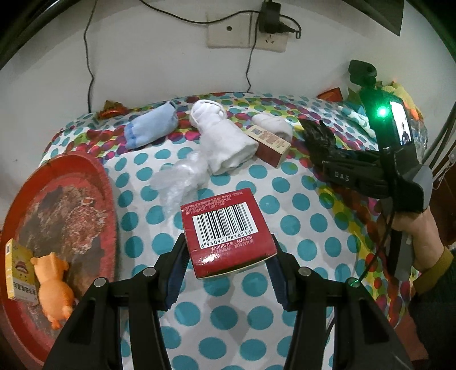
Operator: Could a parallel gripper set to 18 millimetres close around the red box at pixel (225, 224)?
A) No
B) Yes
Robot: A) No
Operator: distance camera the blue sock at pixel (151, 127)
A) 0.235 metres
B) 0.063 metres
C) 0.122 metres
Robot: A) 0.235 metres
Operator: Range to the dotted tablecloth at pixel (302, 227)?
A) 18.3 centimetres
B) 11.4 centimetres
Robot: A) 18.3 centimetres
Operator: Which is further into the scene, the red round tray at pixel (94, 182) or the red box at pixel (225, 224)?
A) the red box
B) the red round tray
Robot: B) the red round tray
